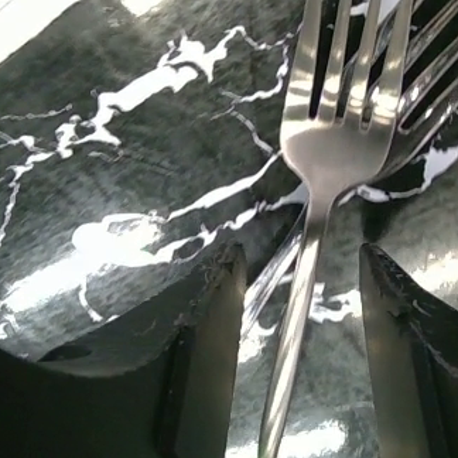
(1) What is the current distance between the fingertips and the silver fork at x=335, y=151? [cm] Answer in JSON.
Solution: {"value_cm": 3.1}
